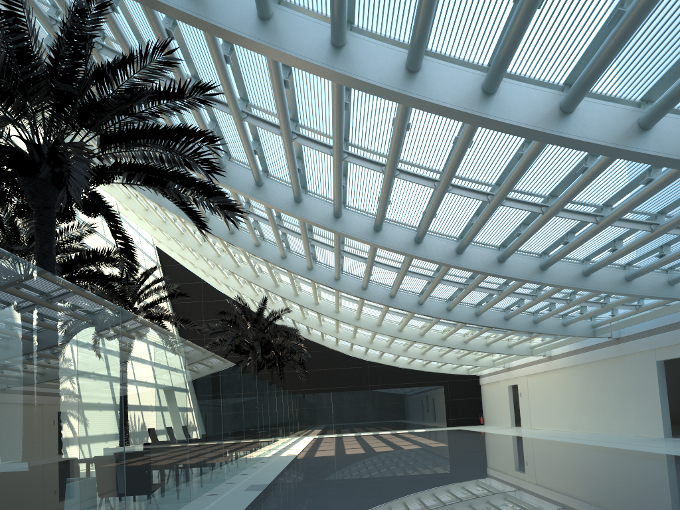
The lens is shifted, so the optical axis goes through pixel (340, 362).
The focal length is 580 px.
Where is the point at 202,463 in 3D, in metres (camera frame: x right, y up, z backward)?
(-2.44, -1.80, -10.29)

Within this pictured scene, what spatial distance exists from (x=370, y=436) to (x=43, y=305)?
2715cm

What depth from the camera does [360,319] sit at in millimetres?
25134

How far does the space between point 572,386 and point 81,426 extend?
21.2 m

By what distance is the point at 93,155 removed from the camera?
749 cm

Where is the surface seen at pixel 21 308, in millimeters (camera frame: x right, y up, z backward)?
(-2507, 427, -4558)

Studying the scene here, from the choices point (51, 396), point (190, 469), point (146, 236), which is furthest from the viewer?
point (146, 236)

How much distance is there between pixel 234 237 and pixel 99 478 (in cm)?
1442

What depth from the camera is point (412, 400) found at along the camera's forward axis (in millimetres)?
36203

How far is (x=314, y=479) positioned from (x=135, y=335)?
5.83 metres

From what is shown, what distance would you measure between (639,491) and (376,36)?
272 inches

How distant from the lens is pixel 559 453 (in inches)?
567

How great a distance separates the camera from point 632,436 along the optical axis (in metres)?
18.4

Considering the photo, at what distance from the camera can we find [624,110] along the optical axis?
694 cm

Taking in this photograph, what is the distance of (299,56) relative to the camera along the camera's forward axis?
6980mm

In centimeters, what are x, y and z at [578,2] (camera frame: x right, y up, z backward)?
(236, 357, -575)

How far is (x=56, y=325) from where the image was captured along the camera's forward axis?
16.8 ft

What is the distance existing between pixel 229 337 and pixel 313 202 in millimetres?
14020

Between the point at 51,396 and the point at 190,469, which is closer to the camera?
the point at 51,396

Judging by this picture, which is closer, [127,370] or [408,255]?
[127,370]

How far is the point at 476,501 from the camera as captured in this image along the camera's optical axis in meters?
8.01

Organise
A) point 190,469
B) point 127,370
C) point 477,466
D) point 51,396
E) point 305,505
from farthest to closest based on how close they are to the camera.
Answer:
1. point 477,466
2. point 190,469
3. point 305,505
4. point 127,370
5. point 51,396

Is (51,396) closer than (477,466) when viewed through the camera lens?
Yes
